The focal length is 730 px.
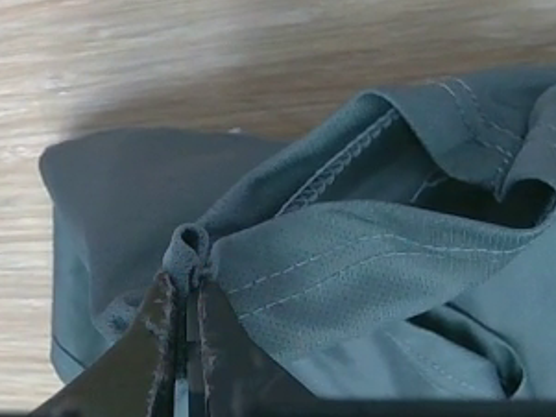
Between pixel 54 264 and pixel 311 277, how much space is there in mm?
165

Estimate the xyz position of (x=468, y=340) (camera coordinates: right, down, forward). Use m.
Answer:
(0.069, 0.049, 0.275)

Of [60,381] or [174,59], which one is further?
[60,381]

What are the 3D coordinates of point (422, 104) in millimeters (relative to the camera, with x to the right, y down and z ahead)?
(39, -29, 206)

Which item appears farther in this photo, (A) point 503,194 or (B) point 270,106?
(B) point 270,106

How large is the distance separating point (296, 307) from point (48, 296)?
17.3 centimetres

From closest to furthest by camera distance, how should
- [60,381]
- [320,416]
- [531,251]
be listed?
[320,416]
[531,251]
[60,381]

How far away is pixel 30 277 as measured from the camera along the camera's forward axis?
31.9 centimetres

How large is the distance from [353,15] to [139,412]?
7.61 inches

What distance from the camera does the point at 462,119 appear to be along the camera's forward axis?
212mm

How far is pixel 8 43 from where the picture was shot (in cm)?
27.8

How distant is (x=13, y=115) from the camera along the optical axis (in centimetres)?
29.0

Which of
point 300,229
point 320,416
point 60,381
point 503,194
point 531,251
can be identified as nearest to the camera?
point 320,416

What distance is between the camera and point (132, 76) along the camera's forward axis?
0.272m

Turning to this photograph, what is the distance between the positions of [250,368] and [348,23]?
0.176 m

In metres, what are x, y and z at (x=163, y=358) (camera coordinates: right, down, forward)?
(-0.016, 0.021, 0.098)

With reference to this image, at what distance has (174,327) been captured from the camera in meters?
0.113

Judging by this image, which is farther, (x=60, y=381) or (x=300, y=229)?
(x=60, y=381)

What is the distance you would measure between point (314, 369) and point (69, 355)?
110mm

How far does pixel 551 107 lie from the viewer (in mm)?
225

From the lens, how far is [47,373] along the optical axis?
0.338m

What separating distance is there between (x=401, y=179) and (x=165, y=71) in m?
0.105

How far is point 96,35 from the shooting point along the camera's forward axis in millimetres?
269
